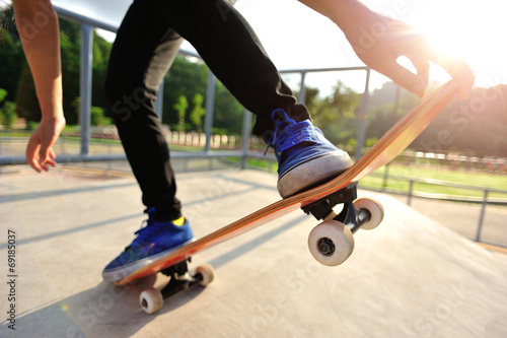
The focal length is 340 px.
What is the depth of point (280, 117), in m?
0.65
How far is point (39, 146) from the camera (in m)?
0.95
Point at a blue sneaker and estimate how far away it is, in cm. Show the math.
Location: (149, 246)
Endpoints: (102, 277), (187, 220)
Span in the image = sqrt((187 - 102)**2 + (277 - 220)**2) = 102 px
True span ~ 26.5 cm
Distance from the camera = focal length * true span / span in the image = 340 * 26.5 / 102 = 88.3 cm
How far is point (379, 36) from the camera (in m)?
0.57
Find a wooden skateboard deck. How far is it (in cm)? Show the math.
Location: (326, 190)
Endpoints: (119, 284), (453, 95)
Span in the image = sqrt((453 - 119)**2 + (284 - 95)**2) = 384 px
True span ~ 70.1 cm
Distance from the camera = focal length * true span / span in the image = 340 * 70.1 / 384 = 62.1 cm
